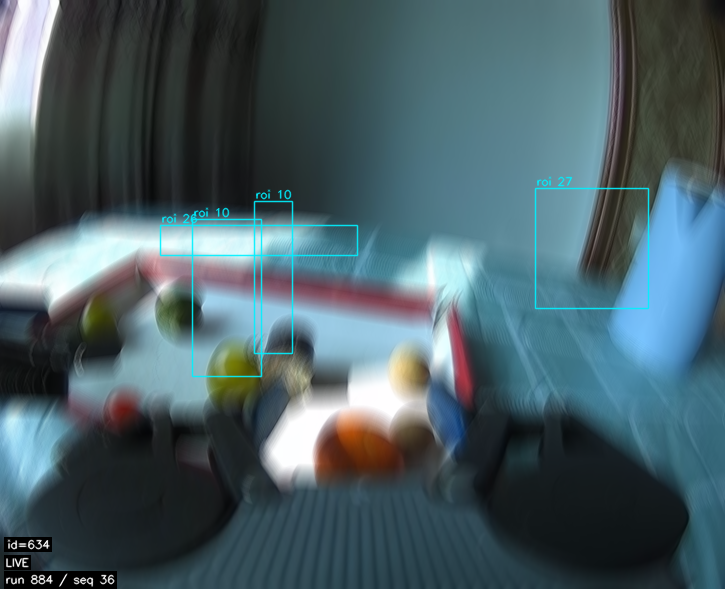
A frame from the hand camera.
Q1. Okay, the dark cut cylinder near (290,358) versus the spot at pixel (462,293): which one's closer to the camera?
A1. the dark cut cylinder near (290,358)

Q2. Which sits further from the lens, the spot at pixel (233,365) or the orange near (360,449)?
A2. the spot at pixel (233,365)

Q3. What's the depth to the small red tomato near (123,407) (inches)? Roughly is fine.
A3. roughly 6 inches

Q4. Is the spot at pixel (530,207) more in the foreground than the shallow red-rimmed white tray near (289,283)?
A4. no

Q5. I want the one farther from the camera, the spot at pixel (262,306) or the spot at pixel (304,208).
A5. the spot at pixel (304,208)

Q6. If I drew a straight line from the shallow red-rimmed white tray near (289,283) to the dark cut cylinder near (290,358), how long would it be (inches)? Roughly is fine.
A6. roughly 4 inches

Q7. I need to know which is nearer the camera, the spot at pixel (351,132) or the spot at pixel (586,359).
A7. the spot at pixel (586,359)

